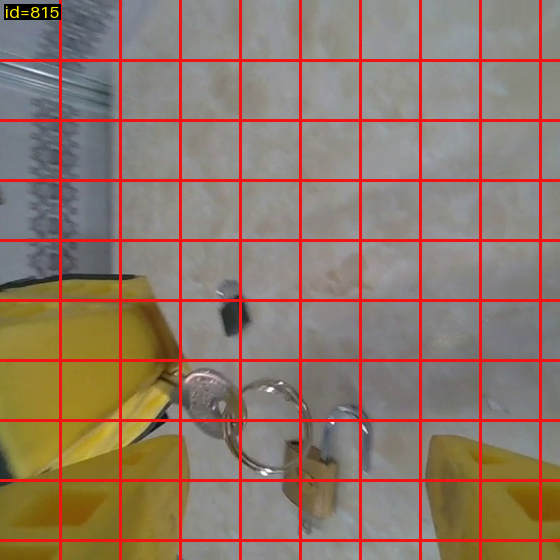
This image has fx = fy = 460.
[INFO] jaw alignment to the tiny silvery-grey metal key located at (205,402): 1 in left / 0 in up
